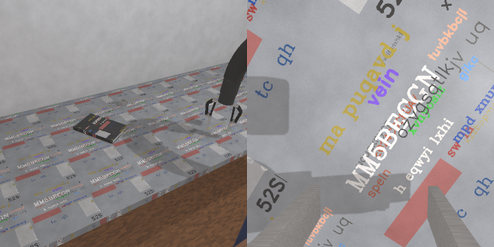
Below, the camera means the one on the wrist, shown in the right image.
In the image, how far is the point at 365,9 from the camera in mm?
125

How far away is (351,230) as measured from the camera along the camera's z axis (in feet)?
0.492

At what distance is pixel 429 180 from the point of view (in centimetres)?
13.6

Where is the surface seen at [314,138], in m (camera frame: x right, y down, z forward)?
(-0.042, 0.012, 0.143)

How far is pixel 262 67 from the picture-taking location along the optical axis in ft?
0.463

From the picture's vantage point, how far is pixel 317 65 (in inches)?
5.32

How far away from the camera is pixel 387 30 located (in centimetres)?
12.5

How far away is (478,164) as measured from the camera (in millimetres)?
129

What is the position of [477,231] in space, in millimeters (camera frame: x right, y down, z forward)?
(88, 88, 136)

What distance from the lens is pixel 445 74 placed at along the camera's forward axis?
12.3 cm

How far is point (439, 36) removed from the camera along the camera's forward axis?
0.120 metres
